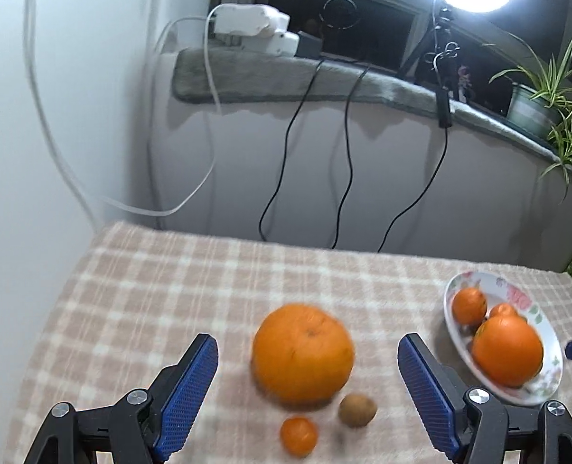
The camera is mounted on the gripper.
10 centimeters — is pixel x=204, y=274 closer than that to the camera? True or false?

False.

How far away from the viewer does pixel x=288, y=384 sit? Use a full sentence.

The distance between the lens and pixel x=288, y=384 is 16.6 centimeters.

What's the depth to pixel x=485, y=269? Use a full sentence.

The estimated depth of pixel x=485, y=269 from the camera is 35.8 centimeters.

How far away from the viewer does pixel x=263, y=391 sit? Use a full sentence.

Pixel x=263, y=391 appears at a camera distance of 19.4 centimeters.

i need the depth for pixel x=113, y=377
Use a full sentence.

Pixel x=113, y=377 has a depth from the camera of 17.7 centimeters.

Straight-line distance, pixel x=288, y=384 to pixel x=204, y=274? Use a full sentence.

In the real scene, pixel x=288, y=384 and pixel x=204, y=274 are separated by 15.0 centimeters, point to point.

